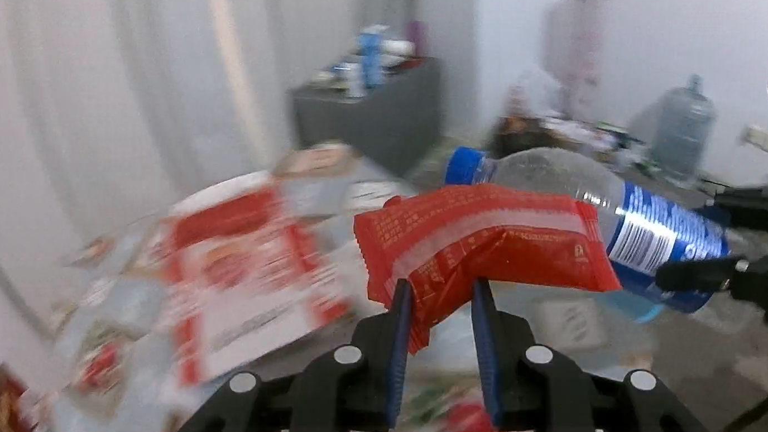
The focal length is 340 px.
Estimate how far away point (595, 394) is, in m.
0.065
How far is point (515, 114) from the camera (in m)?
1.514
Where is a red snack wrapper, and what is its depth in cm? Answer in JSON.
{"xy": [450, 236], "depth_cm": 12.2}
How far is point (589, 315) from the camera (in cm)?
29.5
